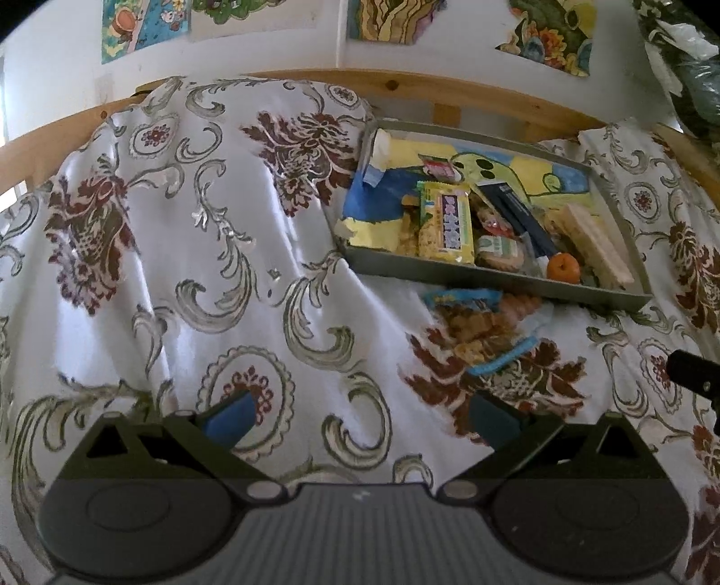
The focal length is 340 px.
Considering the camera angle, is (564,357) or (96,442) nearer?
(96,442)

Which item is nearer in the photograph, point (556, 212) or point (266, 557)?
point (266, 557)

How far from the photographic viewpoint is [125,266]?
168 mm

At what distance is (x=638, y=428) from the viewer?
191 mm

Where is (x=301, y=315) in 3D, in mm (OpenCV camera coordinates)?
(-48, 2, 256)

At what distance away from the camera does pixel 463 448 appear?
19.6cm

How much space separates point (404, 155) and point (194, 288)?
0.310 m

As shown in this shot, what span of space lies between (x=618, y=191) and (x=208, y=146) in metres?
0.577

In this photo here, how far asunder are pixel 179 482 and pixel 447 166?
41.9cm

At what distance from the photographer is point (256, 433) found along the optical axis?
0.182 m

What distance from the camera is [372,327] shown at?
0.832ft

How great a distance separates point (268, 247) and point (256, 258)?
0.56 inches

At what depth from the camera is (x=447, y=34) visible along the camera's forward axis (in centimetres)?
44.9

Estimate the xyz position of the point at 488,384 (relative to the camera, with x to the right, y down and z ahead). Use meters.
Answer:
(0.093, 0.054, 0.230)

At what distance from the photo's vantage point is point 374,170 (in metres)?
0.365

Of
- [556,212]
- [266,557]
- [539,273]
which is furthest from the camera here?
[556,212]

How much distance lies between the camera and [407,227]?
32.9 centimetres

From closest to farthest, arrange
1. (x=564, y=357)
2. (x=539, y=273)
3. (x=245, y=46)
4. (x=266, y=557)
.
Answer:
(x=266, y=557), (x=564, y=357), (x=539, y=273), (x=245, y=46)

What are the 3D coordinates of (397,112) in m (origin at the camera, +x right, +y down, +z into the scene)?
(0.060, -0.352, 0.509)

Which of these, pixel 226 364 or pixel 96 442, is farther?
pixel 226 364

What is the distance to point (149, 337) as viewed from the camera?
15.0 cm

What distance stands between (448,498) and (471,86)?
2.043ft

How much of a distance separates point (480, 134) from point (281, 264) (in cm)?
34.0
